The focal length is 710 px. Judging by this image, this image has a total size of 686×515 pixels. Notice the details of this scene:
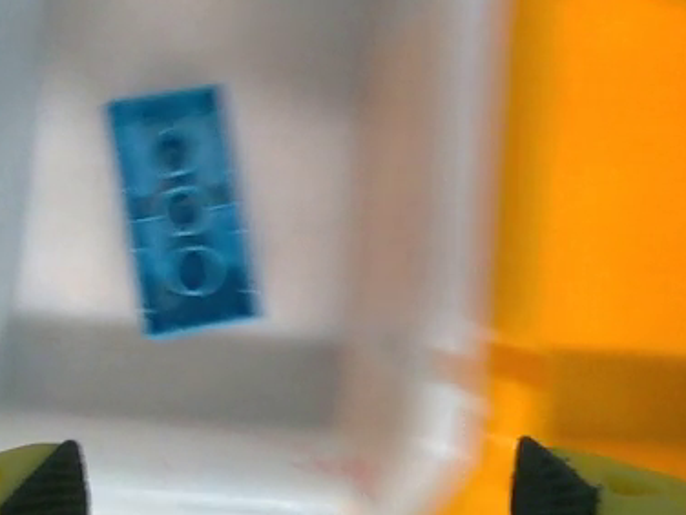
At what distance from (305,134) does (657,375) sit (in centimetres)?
13.4

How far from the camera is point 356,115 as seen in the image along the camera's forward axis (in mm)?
216

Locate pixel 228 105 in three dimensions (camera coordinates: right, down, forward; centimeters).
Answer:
(-3.4, -4.6, 21.0)

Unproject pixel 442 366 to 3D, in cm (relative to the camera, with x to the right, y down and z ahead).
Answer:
(1.9, 2.1, 14.2)

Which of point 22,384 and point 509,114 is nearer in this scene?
point 509,114

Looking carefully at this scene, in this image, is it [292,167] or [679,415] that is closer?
[292,167]

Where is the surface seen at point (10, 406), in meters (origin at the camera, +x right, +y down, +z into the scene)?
(-0.096, 0.043, 0.199)

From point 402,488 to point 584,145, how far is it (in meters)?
0.127

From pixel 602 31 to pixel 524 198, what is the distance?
0.113m

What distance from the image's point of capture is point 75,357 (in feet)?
0.664

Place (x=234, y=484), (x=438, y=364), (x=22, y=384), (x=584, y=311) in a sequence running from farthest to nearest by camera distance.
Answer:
(x=584, y=311), (x=22, y=384), (x=234, y=484), (x=438, y=364)

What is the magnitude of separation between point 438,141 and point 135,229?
0.084 m

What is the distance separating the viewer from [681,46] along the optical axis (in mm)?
234

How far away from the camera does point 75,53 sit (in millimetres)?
203

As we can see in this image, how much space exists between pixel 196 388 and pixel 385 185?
82 millimetres

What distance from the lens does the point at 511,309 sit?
0.474 feet

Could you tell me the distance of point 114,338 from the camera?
0.204 meters

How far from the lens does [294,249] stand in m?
0.213

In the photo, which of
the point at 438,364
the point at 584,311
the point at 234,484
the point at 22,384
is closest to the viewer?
the point at 438,364

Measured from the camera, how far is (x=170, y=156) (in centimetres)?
18.3

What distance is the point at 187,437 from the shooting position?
0.201 meters

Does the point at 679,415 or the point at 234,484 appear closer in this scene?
the point at 234,484

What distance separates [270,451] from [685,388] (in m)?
0.135
